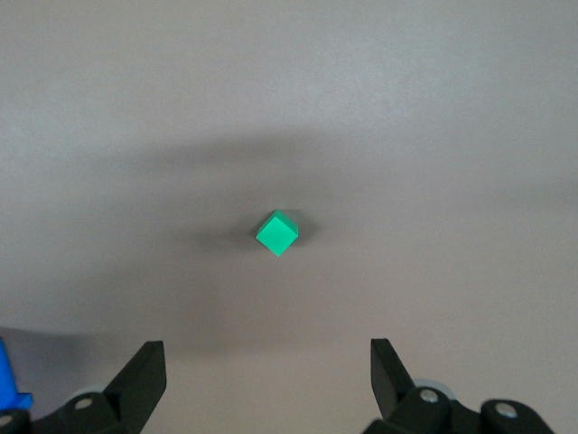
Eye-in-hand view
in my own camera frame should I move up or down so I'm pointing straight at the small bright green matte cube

Up

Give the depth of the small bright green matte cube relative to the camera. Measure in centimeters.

Roughly 40.2 cm

